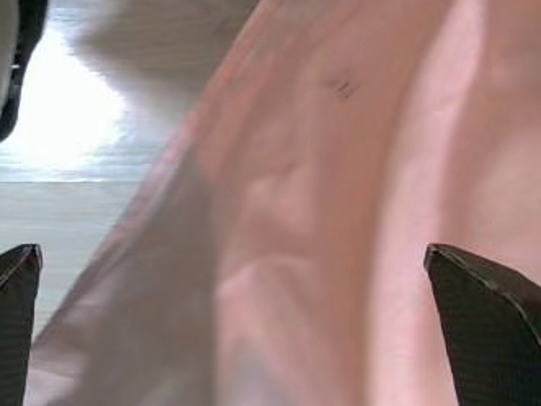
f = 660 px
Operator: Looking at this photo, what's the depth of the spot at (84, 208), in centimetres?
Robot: 62.6 centimetres
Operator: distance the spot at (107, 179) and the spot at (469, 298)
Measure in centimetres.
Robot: 55.3 centimetres
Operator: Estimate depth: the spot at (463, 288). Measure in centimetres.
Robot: 10.5 centimetres
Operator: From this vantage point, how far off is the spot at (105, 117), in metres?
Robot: 0.605 metres
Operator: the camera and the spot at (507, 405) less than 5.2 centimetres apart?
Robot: nope
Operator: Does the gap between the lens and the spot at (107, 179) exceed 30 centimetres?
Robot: yep
